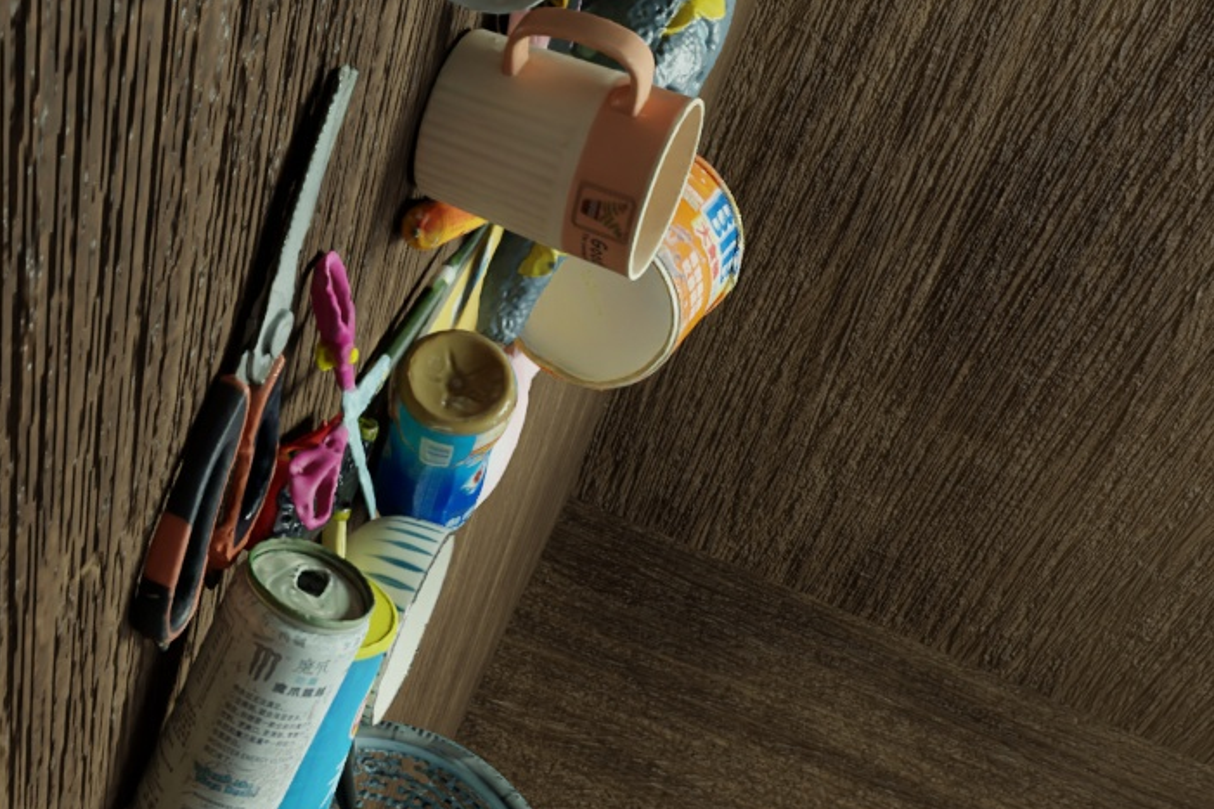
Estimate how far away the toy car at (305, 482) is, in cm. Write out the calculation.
Edges: (341, 417), (243, 548)
Actual span across the view ≈ 7.1 cm
Span in pixels = √((341 - 243)² + (548 - 417)²) = 164 px
Focal length ≈ 1590 px
Distance from the camera = focal length · actual span / span in pixels = 1590 · 7.1 / 164 = 68.8 cm
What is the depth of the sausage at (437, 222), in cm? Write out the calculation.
Edges: (399, 232), (486, 222)
Actual span across the view ≈ 4.4 cm
Span in pixels = √((486 - 399)² + (232 - 222)²) = 88 px
Distance from the camera = focal length · actual span / span in pixels = 1590 · 4.4 / 88 = 79.5 cm
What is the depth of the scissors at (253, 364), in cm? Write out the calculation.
Edges: (357, 76), (146, 641)
Actual span across the view ≈ 21.8 cm
Span in pixels = √((357 - 146)² + (641 - 76)²) = 603 px
Distance from the camera = focal length · actual span / span in pixels = 1590 · 21.8 / 603 = 57.5 cm
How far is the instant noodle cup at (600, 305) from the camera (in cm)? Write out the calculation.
Edges: (533, 362), (736, 202)
Actual span across the view ≈ 16.8 cm
Span in pixels = √((736 - 533)² + (362 - 202)²) = 258 px
Distance from the camera = focal length · actual span / span in pixels = 1590 · 16.8 / 258 = 103.5 cm
